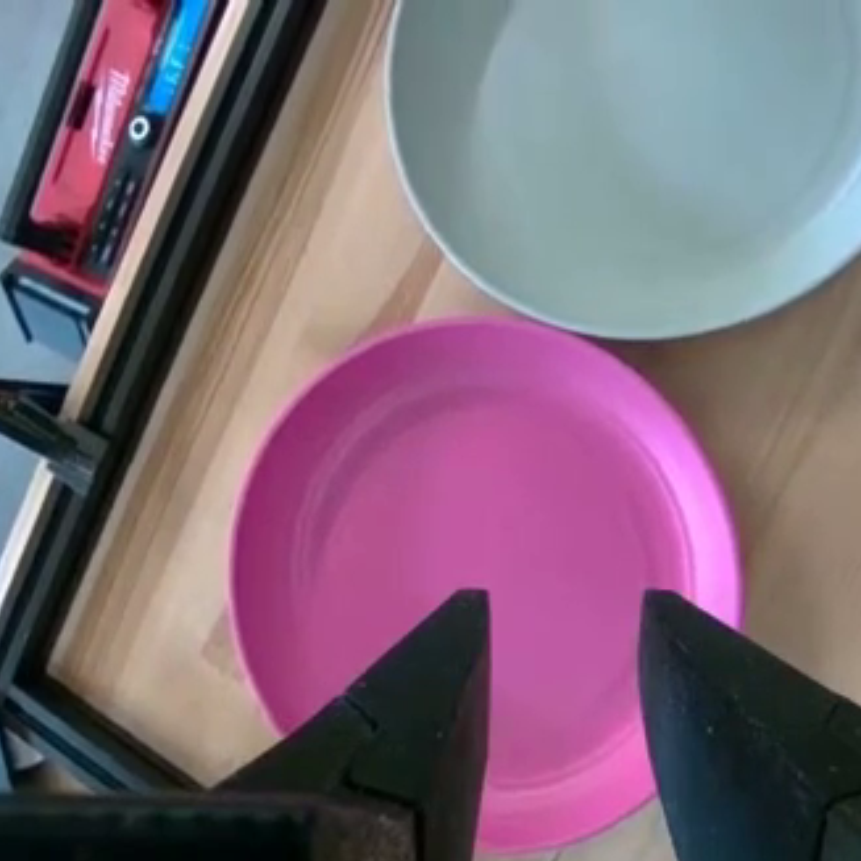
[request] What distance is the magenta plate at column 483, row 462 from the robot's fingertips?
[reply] roughly 8.8 inches
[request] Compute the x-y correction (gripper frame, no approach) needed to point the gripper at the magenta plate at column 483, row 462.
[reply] left by 0.7 inches, down by 2.0 inches
